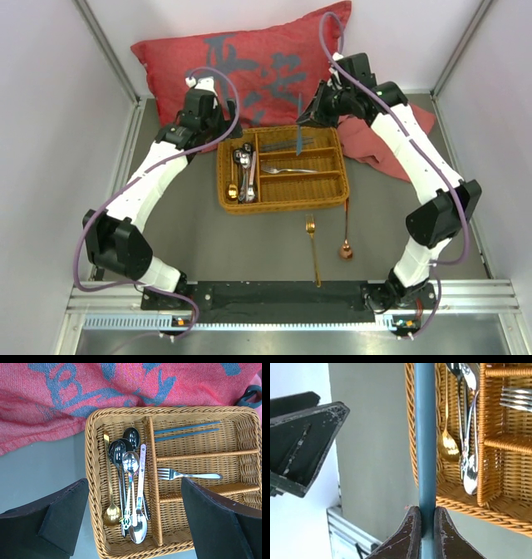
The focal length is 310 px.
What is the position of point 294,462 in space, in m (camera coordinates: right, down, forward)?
(-0.086, 0.002, 0.260)

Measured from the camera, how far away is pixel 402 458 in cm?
59.2

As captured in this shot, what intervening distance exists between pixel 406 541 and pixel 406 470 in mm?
492

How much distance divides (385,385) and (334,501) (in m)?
0.437

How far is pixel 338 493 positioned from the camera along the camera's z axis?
89.8 cm

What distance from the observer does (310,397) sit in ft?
1.153

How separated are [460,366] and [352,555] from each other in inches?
24.30

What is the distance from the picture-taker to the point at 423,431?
125mm

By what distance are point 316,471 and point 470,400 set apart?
0.829ft

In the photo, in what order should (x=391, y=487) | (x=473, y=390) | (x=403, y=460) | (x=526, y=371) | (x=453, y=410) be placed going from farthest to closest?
1. (x=391, y=487)
2. (x=403, y=460)
3. (x=453, y=410)
4. (x=473, y=390)
5. (x=526, y=371)

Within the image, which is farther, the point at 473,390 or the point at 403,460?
the point at 403,460

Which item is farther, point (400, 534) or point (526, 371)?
point (526, 371)

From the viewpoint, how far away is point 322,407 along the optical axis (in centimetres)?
26.7

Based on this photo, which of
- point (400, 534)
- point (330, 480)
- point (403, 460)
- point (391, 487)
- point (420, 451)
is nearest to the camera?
point (400, 534)

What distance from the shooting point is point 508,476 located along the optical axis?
1.363ft

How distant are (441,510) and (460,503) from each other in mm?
303

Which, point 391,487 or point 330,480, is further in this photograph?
point 330,480

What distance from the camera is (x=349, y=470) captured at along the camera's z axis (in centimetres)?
75.4

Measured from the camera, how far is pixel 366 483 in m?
0.708

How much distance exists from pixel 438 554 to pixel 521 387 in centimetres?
33.7

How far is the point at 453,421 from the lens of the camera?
1.523 ft

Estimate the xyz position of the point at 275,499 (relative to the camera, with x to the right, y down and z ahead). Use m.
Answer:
(-0.305, 0.095, 0.783)

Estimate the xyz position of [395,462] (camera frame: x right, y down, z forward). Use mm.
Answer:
(-9, 4, 612)
